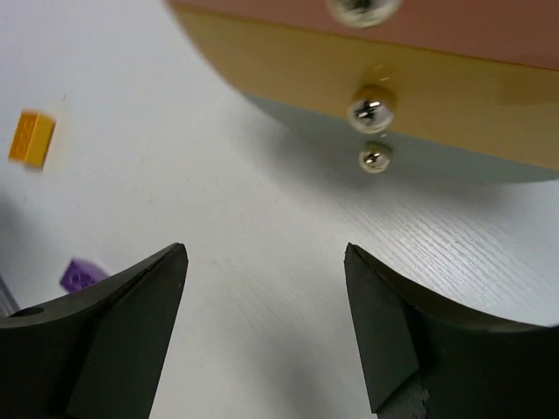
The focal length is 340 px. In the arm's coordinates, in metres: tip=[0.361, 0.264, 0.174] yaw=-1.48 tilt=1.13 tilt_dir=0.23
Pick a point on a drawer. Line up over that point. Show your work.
Drawer: at (507, 30)
Spot straight below the gripper: (320, 272)
Offset right in the image ≈ 0.091 m
Offset up in the image ≈ 0.067 m
Image right, in the arm's axes = (cos(yaw), sin(yaw)) = (cos(-1.48), sin(-1.48)) = (0.091, -0.996)
Image up, in the arm's axes = (-sin(yaw), cos(yaw)) = (0.996, 0.091)
Move = offset right × image right + offset up × image up = 0.091 × (0.091, -0.996) + 0.067 × (0.996, 0.091) = (0.075, -0.085) m
Target = tip + move = (0.361, 0.264) + (0.075, -0.085) = (0.436, 0.179) m
Distance to move = √(0.075² + (-0.085)²) = 0.113 m
Lined up already (within 0.02 m)? 0.113 ≥ 0.02, so no
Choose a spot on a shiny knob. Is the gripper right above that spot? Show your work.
Shiny knob: at (376, 156)
Spot straight below the gripper: (320, 272)
Offset right in the image ≈ 0.050 m
Offset up in the image ≈ 0.075 m
Image right, in the arm's axes = (cos(yaw), sin(yaw)) = (cos(-1.48), sin(-1.48)) = (0.091, -0.996)
Image up, in the arm's axes = (-sin(yaw), cos(yaw)) = (0.996, 0.091)
Move = offset right × image right + offset up × image up = 0.050 × (0.091, -0.996) + 0.075 × (0.996, 0.091) = (0.079, -0.043) m
Target = tip + move = (0.361, 0.264) + (0.079, -0.043) = (0.440, 0.221) m
Distance to move = √(0.079² + (-0.043)²) = 0.090 m
Lined up (within 0.02 m)? 0.090 ≥ 0.02, so no
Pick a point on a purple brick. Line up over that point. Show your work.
Purple brick: at (82, 274)
Spot straight below the gripper: (320, 272)
Offset right in the image ≈ -0.242 m
Offset up in the image ≈ -0.002 m
Image right, in the arm's axes = (cos(yaw), sin(yaw)) = (cos(-1.48), sin(-1.48)) = (0.091, -0.996)
Image up, in the arm's axes = (-sin(yaw), cos(yaw)) = (0.996, 0.091)
Move = offset right × image right + offset up × image up = -0.242 × (0.091, -0.996) + (-0.002) × (0.996, 0.091) = (-0.024, 0.241) m
Target = tip + move = (0.361, 0.264) + (-0.024, 0.241) = (0.337, 0.505) m
Distance to move = √((-0.024)² + 0.241²) = 0.242 m
Lined up already (within 0.02 m)? 0.242 ≥ 0.02, so no
